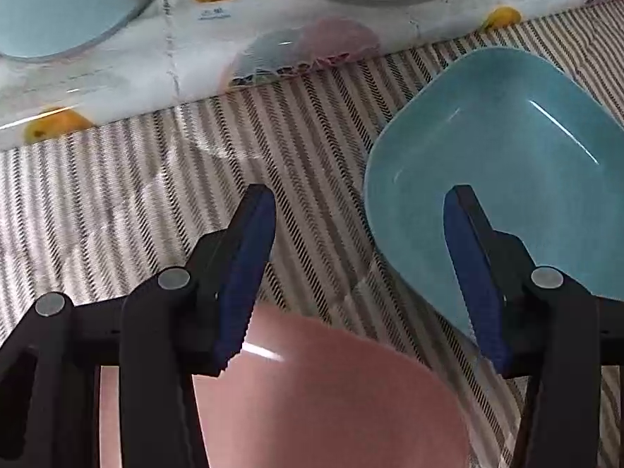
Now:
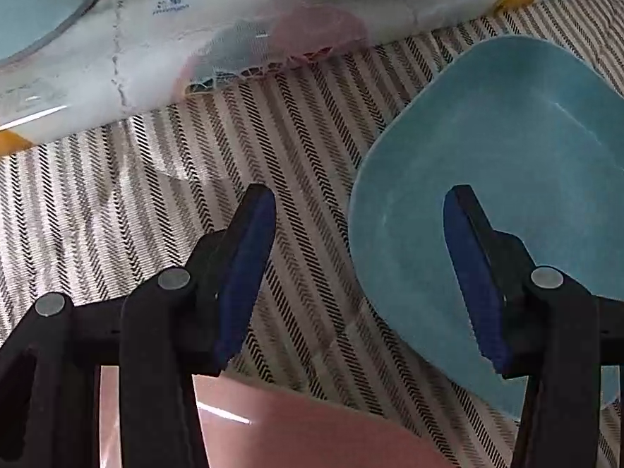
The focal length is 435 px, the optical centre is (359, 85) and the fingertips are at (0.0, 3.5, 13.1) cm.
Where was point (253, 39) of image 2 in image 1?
[282, 45]
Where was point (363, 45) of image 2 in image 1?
[376, 53]
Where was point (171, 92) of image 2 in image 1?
[218, 85]
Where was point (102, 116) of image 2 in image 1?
[158, 101]
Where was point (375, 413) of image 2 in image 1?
[387, 347]
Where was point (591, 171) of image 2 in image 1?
[572, 168]
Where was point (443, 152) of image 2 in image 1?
[443, 145]
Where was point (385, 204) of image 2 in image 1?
[393, 183]
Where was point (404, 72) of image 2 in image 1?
[409, 77]
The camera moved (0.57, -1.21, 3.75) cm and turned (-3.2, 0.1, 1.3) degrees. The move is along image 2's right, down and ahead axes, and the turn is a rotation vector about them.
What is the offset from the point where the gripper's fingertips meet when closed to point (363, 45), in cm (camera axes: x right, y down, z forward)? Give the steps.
Same point in image 1: (376, 53)
Lens distortion: small
Without the rotation = (376, 53) rotated by (3.2, -0.1, -1.3) degrees = (374, 28)
Disparity in y = 28 - 45 = -17 px
Pixels from centre = 28 - 85 = -57 px
Depth = (focal length * move down - pixels from centre * move ahead) / disparity = (435 * (-1.21) - (-57) * 3.75) / (-17) = (-526.35 - (-213.75)) / (-17) = -312.6 / (-17) = 18.4 cm
Right of the camera = (x - centre x) * depth / focal length = (363 - 359) * 18.4 / 435 = 0.2 cm
Down from the camera = (y - centre y) * depth / focal length = (45 - 85) * 18.4 / 435 = -1.7 cm
Offset = (right, down, depth) - fingertips = (0.2, -1.7, 18.4) - (0.0, 3.5, 13.1) = (0.2, -5.2, 5.3) cm
Between the fingers? no
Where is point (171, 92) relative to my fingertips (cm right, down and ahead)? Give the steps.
Same point in image 1: (218, 85)
Lens distortion: too large to triangulate
Depth by eye: about 15.4 cm
Right of the camera: about -7.1 cm
Down from the camera: about 0.3 cm
Offset = (right, down, depth) - fingertips = (-7.1, 0.3, 15.4) - (0.0, 3.5, 13.1) = (-7.1, -3.2, 2.3) cm
Between the fingers? no
